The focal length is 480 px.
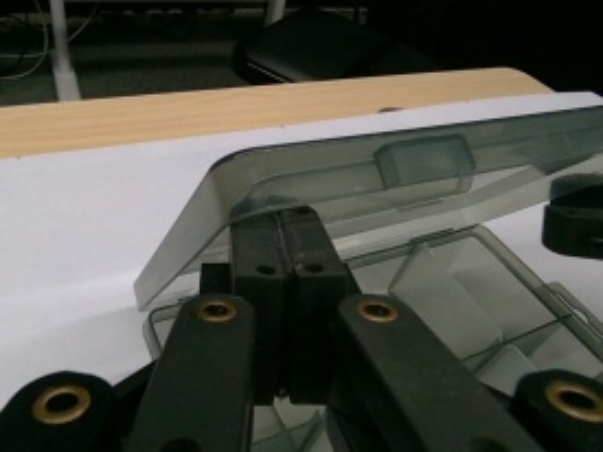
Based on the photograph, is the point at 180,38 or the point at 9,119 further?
the point at 180,38

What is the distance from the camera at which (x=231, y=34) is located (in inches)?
78.41

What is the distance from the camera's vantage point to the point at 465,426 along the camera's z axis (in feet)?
0.178

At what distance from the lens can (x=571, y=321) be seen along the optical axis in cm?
25.1

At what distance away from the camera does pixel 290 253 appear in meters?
0.089

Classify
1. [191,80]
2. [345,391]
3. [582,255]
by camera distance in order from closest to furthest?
1. [345,391]
2. [582,255]
3. [191,80]

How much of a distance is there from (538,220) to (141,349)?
0.301m

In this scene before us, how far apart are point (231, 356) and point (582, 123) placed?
0.128 metres

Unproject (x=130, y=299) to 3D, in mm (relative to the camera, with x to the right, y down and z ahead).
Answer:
(-89, 38, 239)

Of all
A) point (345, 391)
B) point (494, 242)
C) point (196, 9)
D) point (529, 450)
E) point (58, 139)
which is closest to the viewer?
point (529, 450)

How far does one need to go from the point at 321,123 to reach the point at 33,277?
0.259 m

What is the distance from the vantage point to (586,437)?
0.058 m

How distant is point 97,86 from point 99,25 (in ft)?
1.509

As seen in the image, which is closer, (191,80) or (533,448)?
(533,448)

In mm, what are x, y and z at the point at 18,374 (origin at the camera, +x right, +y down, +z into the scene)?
(-126, 66, 196)

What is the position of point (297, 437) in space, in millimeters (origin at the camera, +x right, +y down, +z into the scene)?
(-2, 83, 186)

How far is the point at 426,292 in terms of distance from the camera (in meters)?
0.261

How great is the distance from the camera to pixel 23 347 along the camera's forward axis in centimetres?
20.5

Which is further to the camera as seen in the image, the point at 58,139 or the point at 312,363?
the point at 58,139

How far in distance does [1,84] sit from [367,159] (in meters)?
1.650

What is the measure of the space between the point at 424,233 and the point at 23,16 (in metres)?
1.861

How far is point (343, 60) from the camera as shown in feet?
3.324

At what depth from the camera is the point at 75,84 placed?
4.691 feet
